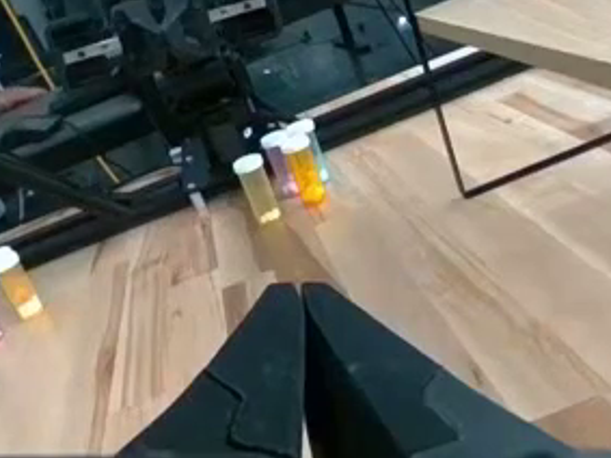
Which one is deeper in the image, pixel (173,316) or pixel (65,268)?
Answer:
pixel (65,268)
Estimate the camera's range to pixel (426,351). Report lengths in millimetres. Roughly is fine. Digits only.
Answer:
406
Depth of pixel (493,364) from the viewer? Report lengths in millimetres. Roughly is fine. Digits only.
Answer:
380
